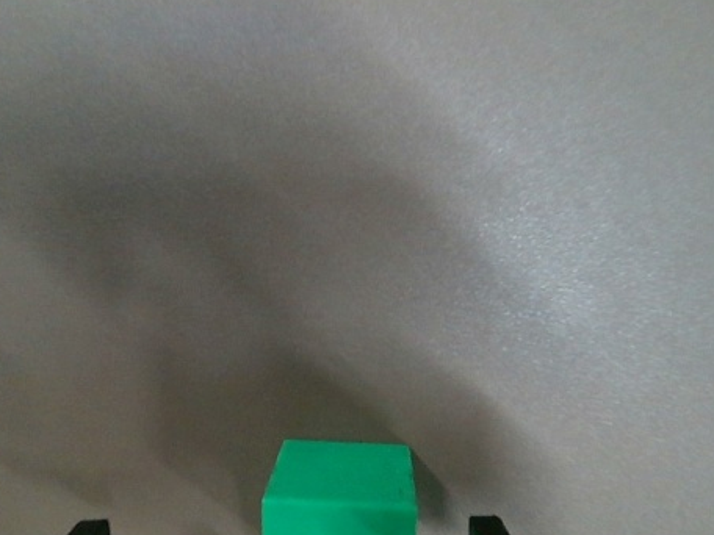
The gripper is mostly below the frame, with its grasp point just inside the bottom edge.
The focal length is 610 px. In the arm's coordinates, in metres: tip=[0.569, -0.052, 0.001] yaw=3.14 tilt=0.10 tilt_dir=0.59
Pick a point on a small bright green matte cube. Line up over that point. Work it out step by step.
Small bright green matte cube: pixel (338, 507)
Spot straight below the gripper: (291, 527)
Offset right in the image ≈ 0.016 m
Offset up in the image ≈ 0.024 m
Image right, in the arm's axes = (cos(yaw), sin(yaw)) = (cos(3.14), sin(3.14)) = (-1.000, 0.002)
Image up, in the arm's axes = (-sin(yaw), cos(yaw)) = (-0.002, -1.000)
Move = offset right × image right + offset up × image up = 0.016 × (-1.000, 0.002) + 0.024 × (-0.002, -1.000) = (-0.016, -0.024) m
New position = tip + move = (0.569, -0.052) + (-0.016, -0.024) = (0.553, -0.076) m
Length of the move = √((-0.016)² + (-0.024)²) = 0.029 m
Lined up already (within 0.02 m)? 0.029 ≥ 0.02, so no
